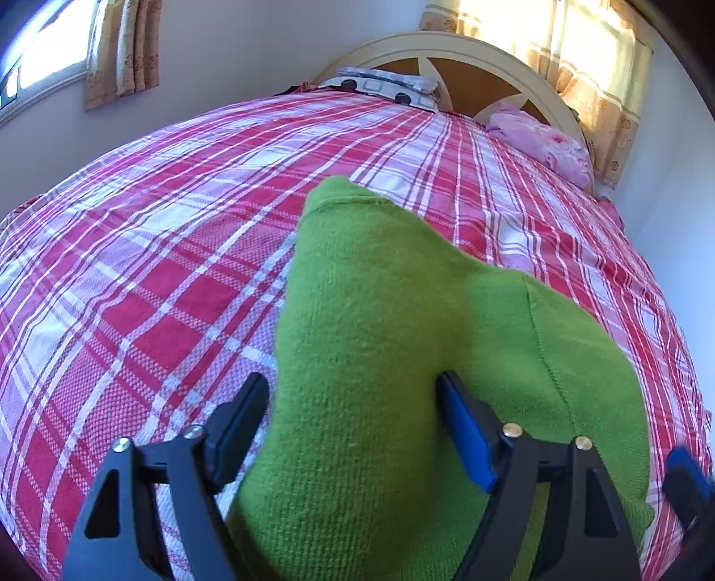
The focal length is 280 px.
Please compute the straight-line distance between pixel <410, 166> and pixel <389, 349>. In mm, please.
326 mm.
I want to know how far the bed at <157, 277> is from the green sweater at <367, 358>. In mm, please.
150 mm.
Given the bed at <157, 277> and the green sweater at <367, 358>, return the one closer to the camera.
The green sweater.
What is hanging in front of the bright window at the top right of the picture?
It is a curtain.
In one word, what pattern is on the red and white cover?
Plaid
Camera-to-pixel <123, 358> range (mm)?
107 mm.
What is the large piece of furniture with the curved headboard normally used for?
Sleeping and resting
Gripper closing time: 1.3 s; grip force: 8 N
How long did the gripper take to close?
The gripper took 1.3 s to close.
